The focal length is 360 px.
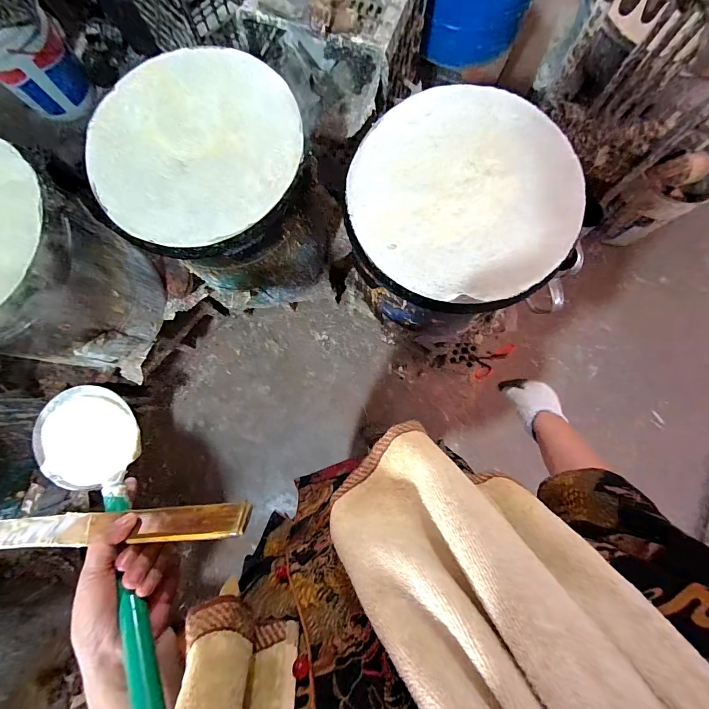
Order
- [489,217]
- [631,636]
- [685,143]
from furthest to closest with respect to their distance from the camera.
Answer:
[685,143] > [489,217] > [631,636]

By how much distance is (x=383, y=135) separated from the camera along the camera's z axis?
603mm

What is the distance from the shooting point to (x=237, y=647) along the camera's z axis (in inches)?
7.95

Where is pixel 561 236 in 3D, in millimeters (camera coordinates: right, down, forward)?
(325, -186, 562)

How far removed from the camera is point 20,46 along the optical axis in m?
1.087

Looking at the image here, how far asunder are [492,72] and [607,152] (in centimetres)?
41.4

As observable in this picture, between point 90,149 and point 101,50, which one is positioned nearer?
point 90,149

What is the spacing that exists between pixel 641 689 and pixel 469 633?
0.189ft

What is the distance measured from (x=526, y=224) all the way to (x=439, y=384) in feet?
2.935

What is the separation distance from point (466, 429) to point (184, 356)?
1.130m

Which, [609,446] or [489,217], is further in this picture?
[609,446]

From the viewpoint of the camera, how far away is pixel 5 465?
74.5 cm

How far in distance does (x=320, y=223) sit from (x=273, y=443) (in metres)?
0.847

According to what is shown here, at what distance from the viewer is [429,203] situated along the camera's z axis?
1.927ft

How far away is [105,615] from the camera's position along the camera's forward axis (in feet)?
0.954

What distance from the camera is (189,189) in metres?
0.606

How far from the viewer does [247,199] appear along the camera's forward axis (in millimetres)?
608

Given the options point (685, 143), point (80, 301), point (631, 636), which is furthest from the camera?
point (685, 143)

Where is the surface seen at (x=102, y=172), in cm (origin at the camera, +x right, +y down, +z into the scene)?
(-42.9, -31.1, 61.0)

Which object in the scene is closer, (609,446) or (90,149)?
(90,149)

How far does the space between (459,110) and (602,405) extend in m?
1.273

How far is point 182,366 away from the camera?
137.8cm

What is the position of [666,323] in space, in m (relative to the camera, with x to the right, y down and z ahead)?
(1.284, -0.127, 1.472)
